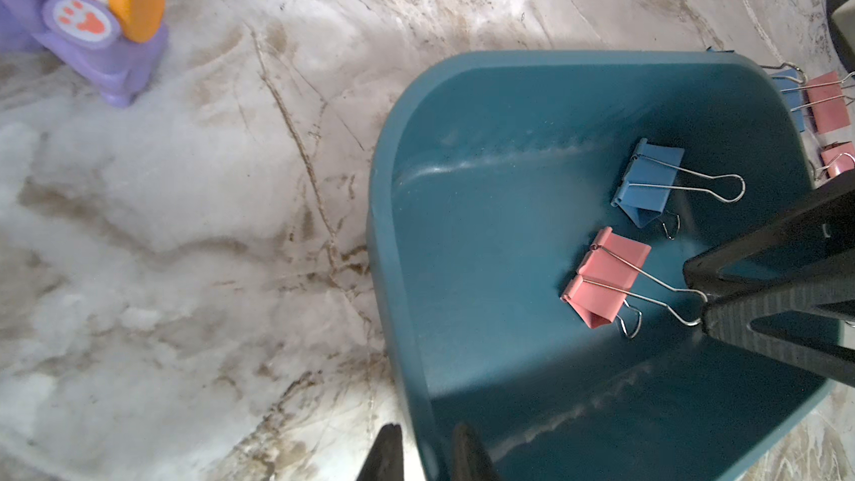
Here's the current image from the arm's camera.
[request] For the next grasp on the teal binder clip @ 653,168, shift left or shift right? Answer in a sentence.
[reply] With the gripper as reference, the teal binder clip @ 653,168 sits to the right.
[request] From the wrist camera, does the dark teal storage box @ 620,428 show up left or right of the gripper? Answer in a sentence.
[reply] With respect to the fingers, the dark teal storage box is located on the right.
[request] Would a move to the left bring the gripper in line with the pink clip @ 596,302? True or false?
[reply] False.
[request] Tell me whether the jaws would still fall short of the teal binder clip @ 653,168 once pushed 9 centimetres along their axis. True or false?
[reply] True.
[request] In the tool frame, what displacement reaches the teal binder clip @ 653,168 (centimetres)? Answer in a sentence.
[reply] Using the gripper's own axes, the move from the fingertips to the teal binder clip @ 653,168 is 14.0 centimetres to the right, 3.3 centimetres up and 14.7 centimetres forward.
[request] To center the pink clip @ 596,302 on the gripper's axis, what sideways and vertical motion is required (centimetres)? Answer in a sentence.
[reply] The alignment correction needed for the pink clip @ 596,302 in the gripper frame is 9.1 centimetres to the right and 2.1 centimetres down.
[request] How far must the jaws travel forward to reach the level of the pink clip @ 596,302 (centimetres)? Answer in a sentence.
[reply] Ignoring sideways offset, the pink clip @ 596,302 is ahead of the fingertips along the gripper's axis by 8.9 centimetres.
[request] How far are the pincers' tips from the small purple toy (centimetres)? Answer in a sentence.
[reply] The Euclidean distance from the gripper fingertips to the small purple toy is 14.6 centimetres.
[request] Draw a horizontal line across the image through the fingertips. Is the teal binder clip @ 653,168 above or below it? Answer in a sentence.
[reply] The teal binder clip @ 653,168 appears above the fingertips in the image.
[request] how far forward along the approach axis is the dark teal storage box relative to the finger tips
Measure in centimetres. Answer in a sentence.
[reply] Only counting the approach direction, the dark teal storage box is forward of the fingertip plane by 4.5 centimetres.
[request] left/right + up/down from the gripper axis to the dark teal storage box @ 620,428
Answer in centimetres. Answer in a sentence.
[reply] To center the dark teal storage box @ 620,428 on the tool axis, the gripper moves 9.1 centimetres to the right and 5.7 centimetres down.
